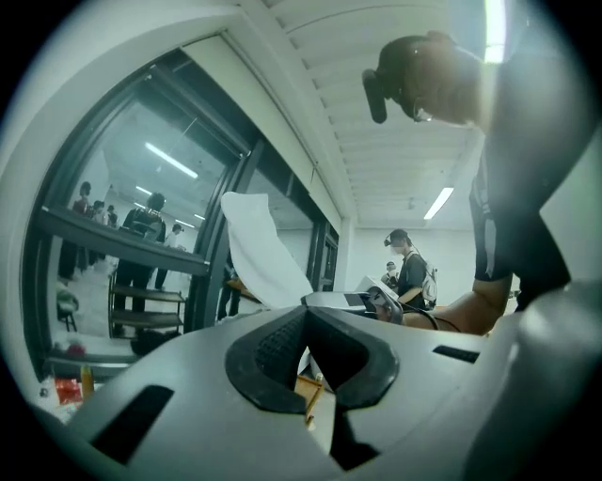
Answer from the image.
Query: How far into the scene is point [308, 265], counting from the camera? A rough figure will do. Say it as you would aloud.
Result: Two hundred twenty-one centimetres
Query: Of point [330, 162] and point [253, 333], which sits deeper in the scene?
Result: Point [330, 162]
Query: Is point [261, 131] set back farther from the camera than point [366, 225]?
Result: No
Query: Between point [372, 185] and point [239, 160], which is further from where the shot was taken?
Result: Point [372, 185]
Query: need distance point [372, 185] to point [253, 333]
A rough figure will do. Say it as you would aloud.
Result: Two hundred eighty-six centimetres
